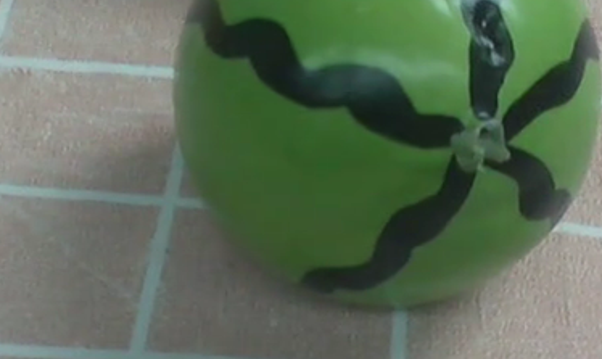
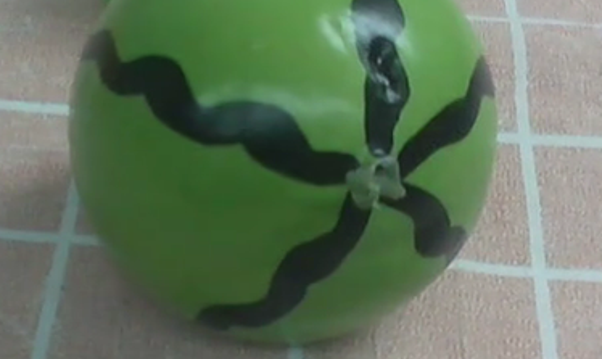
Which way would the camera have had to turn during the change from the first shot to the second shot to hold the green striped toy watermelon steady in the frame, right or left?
left
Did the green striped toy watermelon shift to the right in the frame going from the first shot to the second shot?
no
